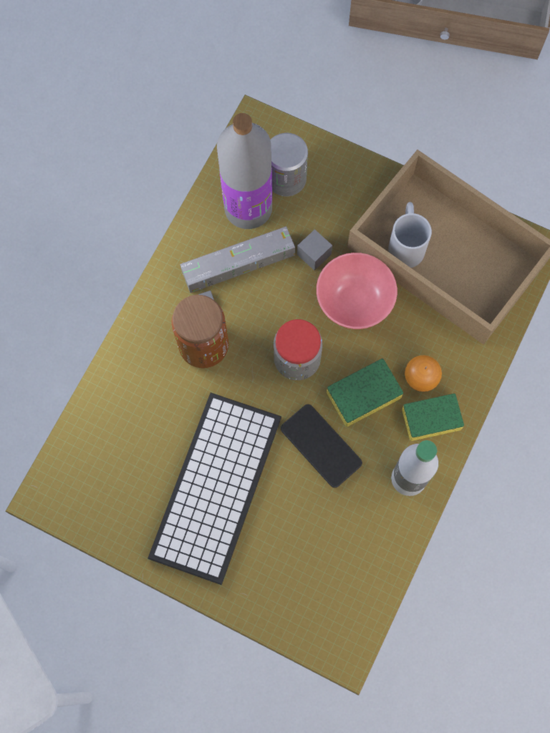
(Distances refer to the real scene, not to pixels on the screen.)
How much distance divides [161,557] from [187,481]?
0.134 metres

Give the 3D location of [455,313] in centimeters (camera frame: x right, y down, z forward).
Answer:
(31.2, -9.1, 184.2)

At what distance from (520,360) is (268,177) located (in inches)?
50.84

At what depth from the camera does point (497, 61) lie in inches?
122.46

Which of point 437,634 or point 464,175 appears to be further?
point 464,175

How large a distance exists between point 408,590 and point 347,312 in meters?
1.057

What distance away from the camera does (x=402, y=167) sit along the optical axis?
1.886m

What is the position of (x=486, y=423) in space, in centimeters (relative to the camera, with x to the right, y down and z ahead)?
(55.8, 15.0, 280.3)

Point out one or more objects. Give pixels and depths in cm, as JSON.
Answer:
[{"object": "keyboard", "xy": [215, 488], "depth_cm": 178.6}]

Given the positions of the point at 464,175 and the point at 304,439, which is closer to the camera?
the point at 304,439

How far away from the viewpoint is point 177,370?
1860 millimetres

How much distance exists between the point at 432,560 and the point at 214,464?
3.570ft

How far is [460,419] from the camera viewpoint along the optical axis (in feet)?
5.907

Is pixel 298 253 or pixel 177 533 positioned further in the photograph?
pixel 298 253

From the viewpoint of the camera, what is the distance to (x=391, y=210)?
194.1 cm

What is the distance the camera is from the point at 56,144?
119.76 inches

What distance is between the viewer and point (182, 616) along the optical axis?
8.750ft

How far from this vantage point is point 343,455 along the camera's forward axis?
1807mm
